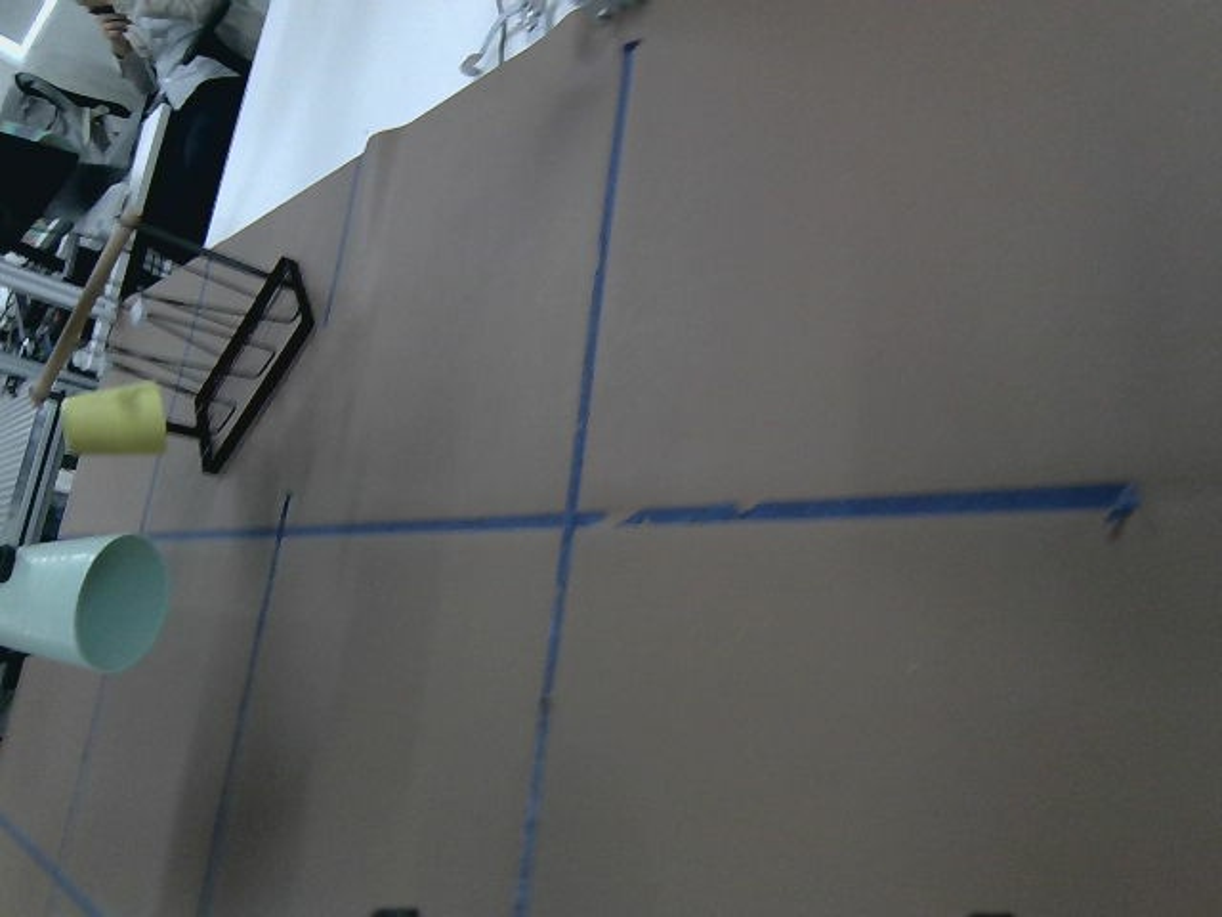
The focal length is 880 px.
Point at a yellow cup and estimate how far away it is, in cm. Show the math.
Position in the image: (117, 421)
Opposite edges: (111, 388), (116, 453)
Span in the image = √((116 − 111)² + (453 − 388)²) = 65 px
Actual span ≈ 6.4 cm
Depth = focal length × actual span ÷ span in the image = 880 × 6.4 ÷ 65 = 86.6 cm
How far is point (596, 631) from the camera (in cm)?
49.7
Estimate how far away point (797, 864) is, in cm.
37.6
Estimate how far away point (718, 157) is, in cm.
52.8
